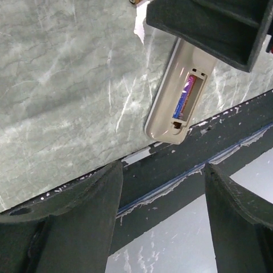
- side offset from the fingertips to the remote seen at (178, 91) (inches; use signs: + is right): 0.4
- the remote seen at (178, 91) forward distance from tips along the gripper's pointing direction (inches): 3.8
